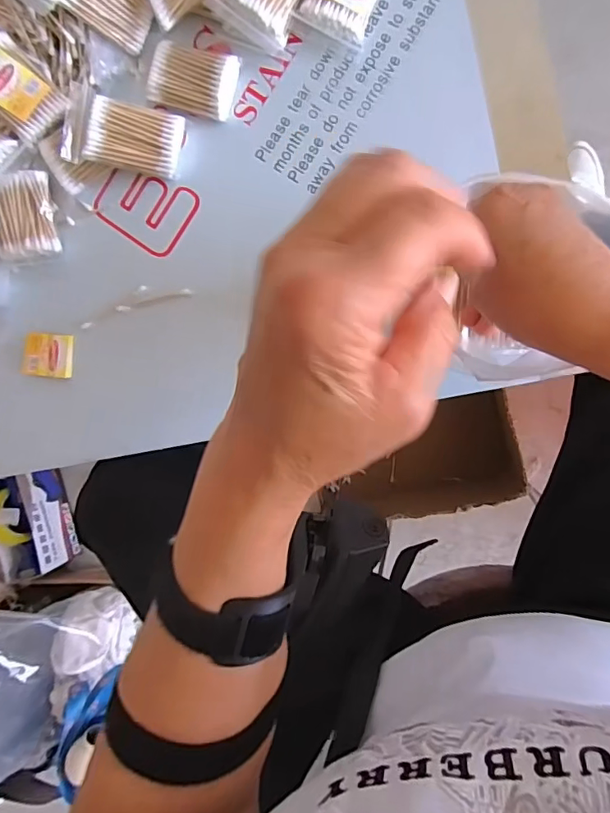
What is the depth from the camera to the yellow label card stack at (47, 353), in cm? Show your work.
Edge pixels: (22, 356), (73, 356)
True size across the line of sight: about 4.9 cm
Size in pixels = 73 - 22 = 51 px
Focal length: about 480 px
Depth = focal length * true size / size in pixels = 480 * 4.9 / 51 = 46.1 cm
